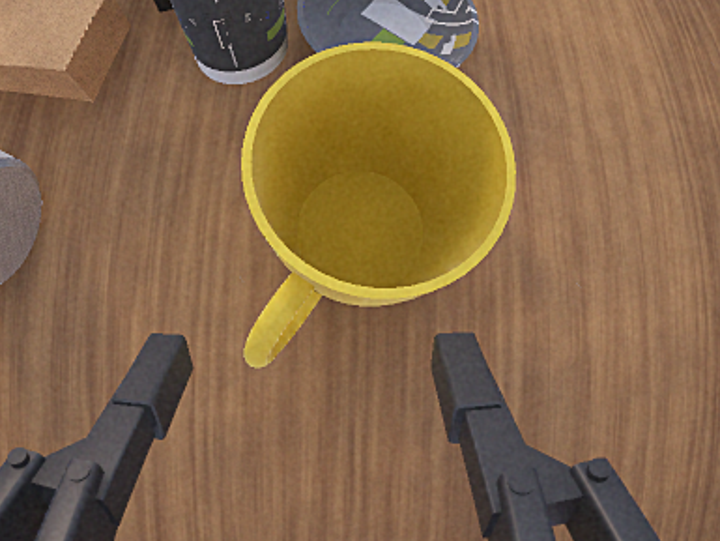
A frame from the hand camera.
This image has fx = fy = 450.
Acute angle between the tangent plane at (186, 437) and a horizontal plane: 0 degrees
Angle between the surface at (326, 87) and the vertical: 1 degree
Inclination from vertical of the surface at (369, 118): 4 degrees
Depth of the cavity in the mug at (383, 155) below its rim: 0.11 m
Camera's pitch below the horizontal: 81 degrees
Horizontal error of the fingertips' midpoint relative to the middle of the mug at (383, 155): 0.07 m
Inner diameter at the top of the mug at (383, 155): 0.09 m
